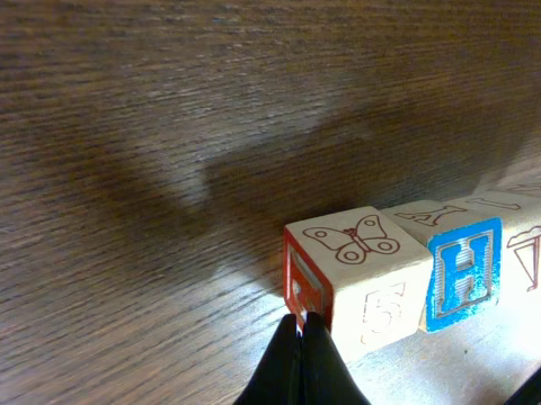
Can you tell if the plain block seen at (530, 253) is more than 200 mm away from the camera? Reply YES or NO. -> NO
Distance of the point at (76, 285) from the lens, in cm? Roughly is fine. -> The point at (76, 285) lies at roughly 8 cm from the camera.
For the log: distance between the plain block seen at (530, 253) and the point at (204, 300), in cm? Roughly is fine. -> As the crow flies, the plain block seen at (530, 253) to the point at (204, 300) is 11 cm.
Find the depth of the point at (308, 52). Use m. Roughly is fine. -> In camera coordinates, the point at (308, 52) has a depth of 0.09 m.
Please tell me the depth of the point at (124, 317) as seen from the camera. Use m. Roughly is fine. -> Seen from the camera, the point at (124, 317) lies at a depth of 0.09 m.
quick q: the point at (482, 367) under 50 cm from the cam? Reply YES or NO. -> YES
